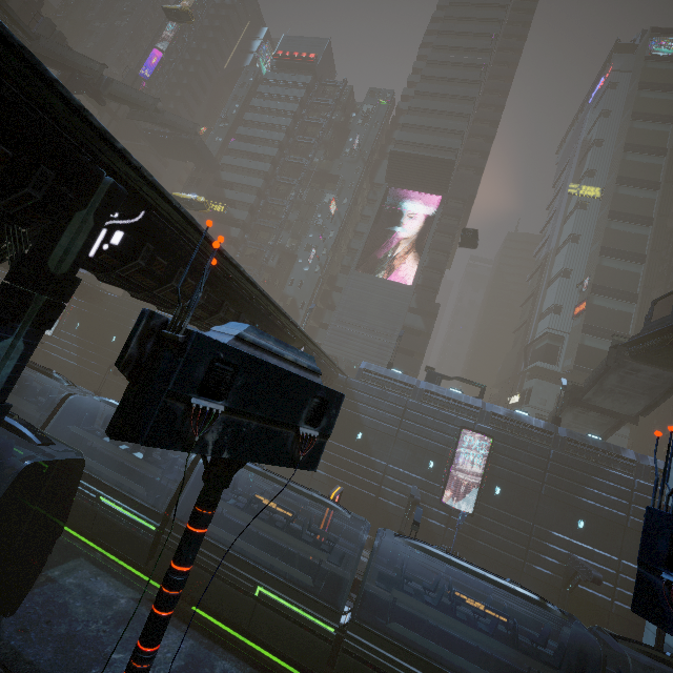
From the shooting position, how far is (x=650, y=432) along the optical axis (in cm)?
5194

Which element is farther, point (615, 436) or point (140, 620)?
point (615, 436)

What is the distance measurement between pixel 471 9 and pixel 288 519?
73354 millimetres

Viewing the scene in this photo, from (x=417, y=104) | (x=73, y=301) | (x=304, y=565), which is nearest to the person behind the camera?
(x=304, y=565)

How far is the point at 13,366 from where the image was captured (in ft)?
22.8

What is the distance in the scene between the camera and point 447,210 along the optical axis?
50.5m

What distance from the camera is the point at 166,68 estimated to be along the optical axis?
6738 centimetres

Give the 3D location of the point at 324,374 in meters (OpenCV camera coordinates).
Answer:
(-1.00, 3.18, 27.88)

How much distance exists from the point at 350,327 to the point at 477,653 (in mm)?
35336

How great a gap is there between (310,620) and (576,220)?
6198cm

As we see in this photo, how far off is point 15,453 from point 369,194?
51459 mm

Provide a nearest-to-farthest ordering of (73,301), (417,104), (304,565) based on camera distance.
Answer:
(304,565) → (73,301) → (417,104)

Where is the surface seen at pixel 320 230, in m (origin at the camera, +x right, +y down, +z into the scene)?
(-2.52, -16.31, 51.94)

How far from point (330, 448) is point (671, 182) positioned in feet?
212

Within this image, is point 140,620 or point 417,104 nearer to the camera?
point 140,620

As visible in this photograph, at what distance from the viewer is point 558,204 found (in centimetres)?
6462

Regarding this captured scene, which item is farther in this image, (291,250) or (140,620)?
(291,250)

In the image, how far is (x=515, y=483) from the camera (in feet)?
89.9

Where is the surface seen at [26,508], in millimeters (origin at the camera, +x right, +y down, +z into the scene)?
(-8829, 4902, 9594)

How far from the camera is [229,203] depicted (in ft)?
175

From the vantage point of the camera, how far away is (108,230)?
8109 mm

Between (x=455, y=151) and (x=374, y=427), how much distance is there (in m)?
39.2

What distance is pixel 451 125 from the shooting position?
47250 millimetres
